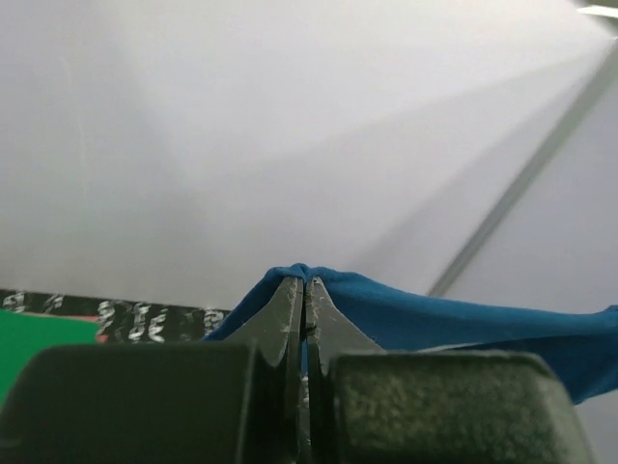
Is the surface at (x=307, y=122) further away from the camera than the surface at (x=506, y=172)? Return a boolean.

false

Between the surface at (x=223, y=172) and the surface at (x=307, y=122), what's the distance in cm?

18.9 cm

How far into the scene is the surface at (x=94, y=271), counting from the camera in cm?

78.3 cm

